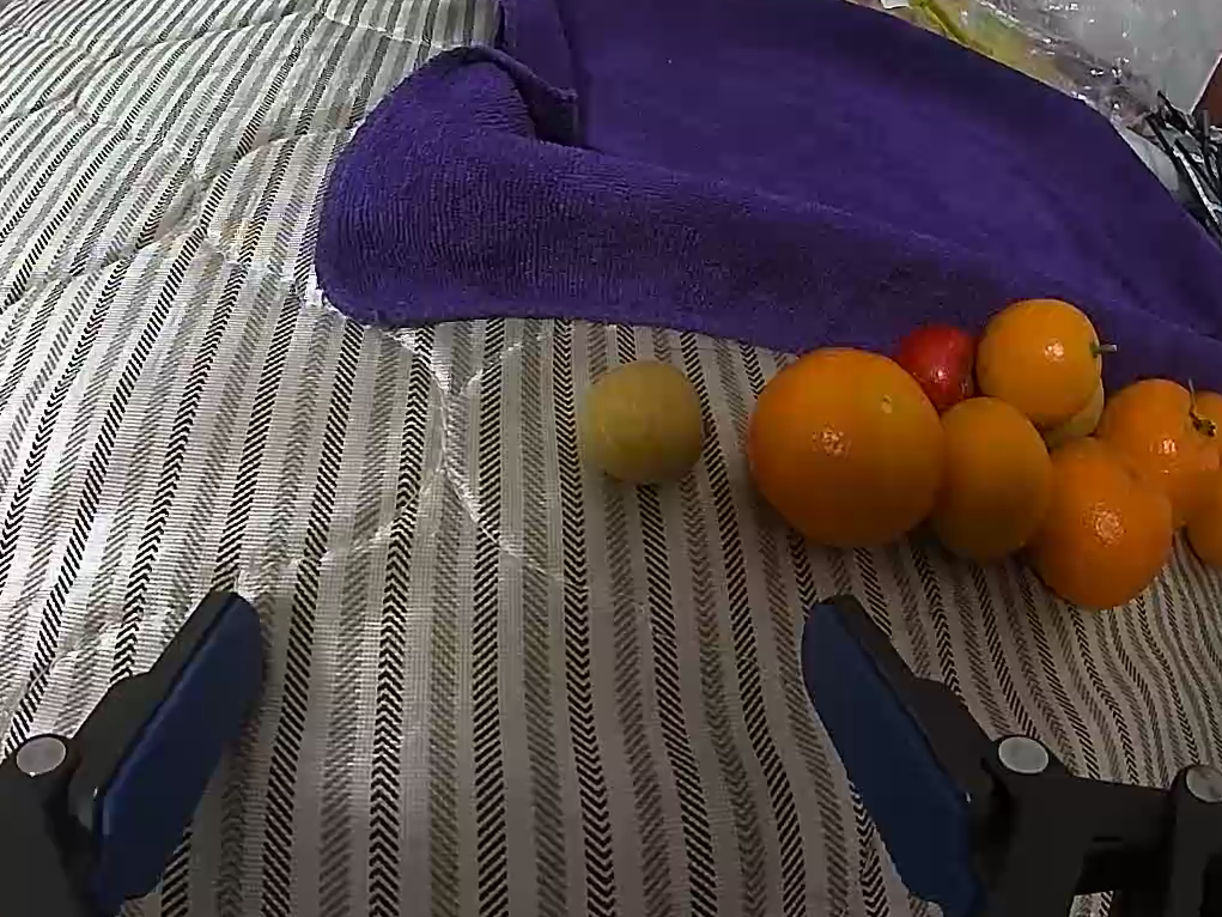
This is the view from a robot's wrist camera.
the small yellow-green fruit @ (643, 431) - width (mm) = 23
deeper of the purple towel and the smooth orange fruit @ (843, 437) = purple towel
